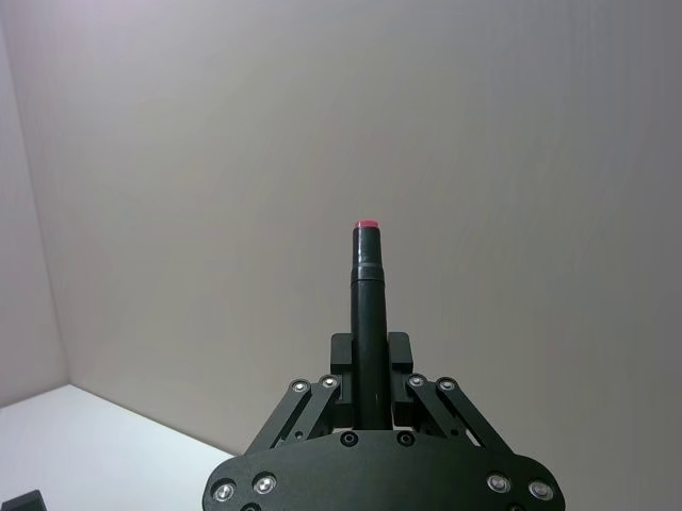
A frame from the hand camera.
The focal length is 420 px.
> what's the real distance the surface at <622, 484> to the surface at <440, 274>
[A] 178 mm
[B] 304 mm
[A] 178 mm
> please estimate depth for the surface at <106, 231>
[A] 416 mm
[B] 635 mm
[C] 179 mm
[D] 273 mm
[B] 635 mm
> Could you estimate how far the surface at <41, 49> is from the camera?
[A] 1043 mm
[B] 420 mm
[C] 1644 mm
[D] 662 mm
[D] 662 mm
